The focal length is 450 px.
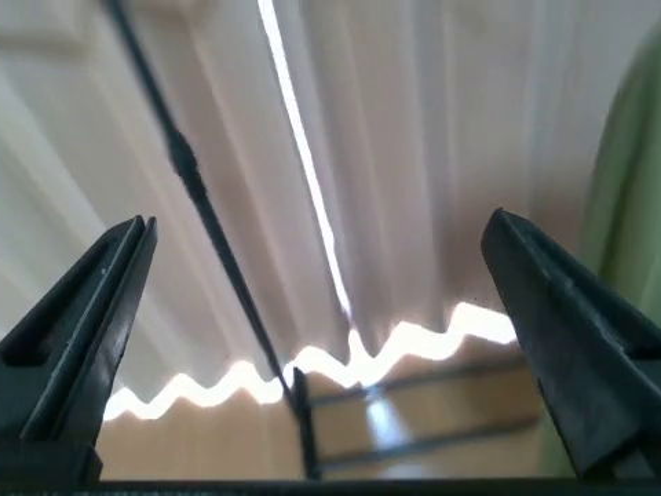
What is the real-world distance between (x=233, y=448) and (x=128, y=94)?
2.891ft

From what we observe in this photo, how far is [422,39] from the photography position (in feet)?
2.335

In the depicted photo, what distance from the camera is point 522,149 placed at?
0.899 meters

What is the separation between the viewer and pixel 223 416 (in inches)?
47.12

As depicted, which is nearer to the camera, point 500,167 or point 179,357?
point 500,167

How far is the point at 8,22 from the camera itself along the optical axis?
577 millimetres

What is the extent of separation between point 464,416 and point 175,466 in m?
0.728

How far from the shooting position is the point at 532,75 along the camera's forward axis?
0.798 metres

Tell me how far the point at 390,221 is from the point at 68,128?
61.4cm

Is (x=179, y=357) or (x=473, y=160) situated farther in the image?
(x=179, y=357)

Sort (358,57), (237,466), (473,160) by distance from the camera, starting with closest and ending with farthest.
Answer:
(358,57)
(473,160)
(237,466)

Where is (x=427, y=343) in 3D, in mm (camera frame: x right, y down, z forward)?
(255, 254, 1233)

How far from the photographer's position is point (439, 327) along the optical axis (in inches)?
48.30

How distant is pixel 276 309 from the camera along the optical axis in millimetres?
1112

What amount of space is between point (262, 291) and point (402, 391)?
440 millimetres

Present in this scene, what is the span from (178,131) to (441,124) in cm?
47.7

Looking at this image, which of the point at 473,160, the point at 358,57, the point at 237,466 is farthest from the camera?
the point at 237,466

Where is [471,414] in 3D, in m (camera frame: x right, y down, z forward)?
(0.326, 0.387, 1.090)

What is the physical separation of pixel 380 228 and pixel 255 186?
0.272 metres

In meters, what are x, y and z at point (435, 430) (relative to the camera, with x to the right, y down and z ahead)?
(0.242, 0.424, 1.079)

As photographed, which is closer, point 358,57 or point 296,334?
point 358,57

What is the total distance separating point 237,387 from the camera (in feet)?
4.093

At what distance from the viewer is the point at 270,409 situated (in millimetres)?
1186
